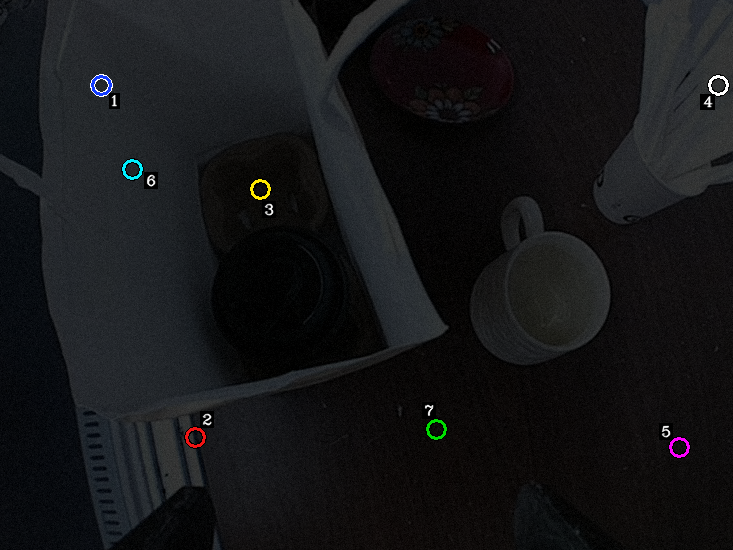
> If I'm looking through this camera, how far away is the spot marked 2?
Estimated at 35.1 cm.
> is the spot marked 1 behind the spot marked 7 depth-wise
no
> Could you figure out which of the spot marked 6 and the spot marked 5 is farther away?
That's the spot marked 5.
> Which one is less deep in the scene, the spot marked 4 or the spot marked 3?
Closer: the spot marked 4
